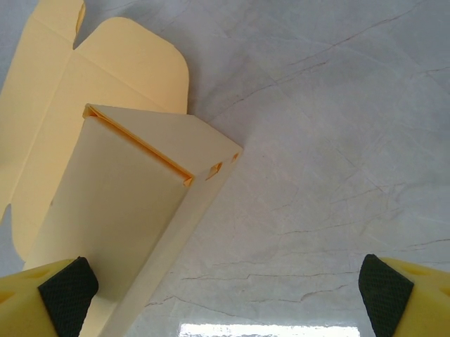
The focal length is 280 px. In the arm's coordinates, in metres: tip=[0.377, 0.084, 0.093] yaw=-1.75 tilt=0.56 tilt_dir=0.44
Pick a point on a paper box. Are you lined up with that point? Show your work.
Paper box: pixel (119, 196)
Going straight down, the gripper lands at: (271, 223)
Offset right in the picture ~ -0.032 m
Offset up in the picture ~ 0.027 m
Picture right, in the arm's axes = (cos(yaw), sin(yaw)) = (cos(-1.75), sin(-1.75)) = (-0.178, -0.984)
Picture up, in the arm's axes = (-sin(yaw), cos(yaw)) = (0.984, -0.178)
Move = offset right * picture right + offset up * picture up = -0.032 * (-0.178, -0.984) + 0.027 * (0.984, -0.178) = (0.032, 0.027) m
Goal = tip + move = (0.377, 0.084) + (0.032, 0.027) = (0.409, 0.111) m
Length of the move = sqrt(0.032**2 + 0.027**2) = 0.042 m
Lined up (within 0.02 m)? 0.042 >= 0.02, so no
